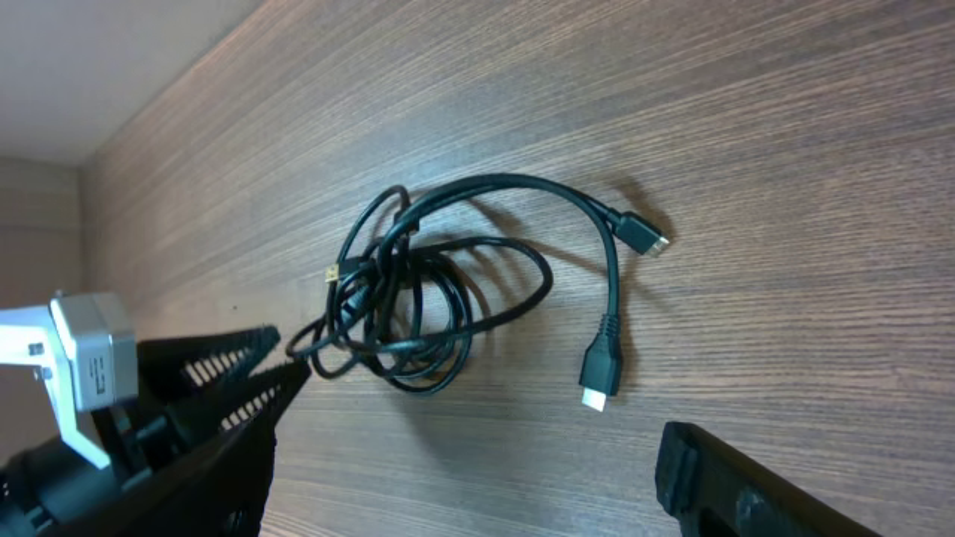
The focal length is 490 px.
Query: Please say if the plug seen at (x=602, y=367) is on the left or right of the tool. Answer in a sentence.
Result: In this image, the plug seen at (x=602, y=367) sits on the gripper's right.
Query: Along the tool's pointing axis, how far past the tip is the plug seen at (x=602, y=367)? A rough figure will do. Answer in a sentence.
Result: Only counting the approach direction, the plug seen at (x=602, y=367) is forward of the fingertip plane by 14 cm.
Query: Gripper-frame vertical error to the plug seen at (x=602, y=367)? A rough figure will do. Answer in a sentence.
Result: In the tool frame, the vertical correction needed to align with the plug seen at (x=602, y=367) is 8 cm down.
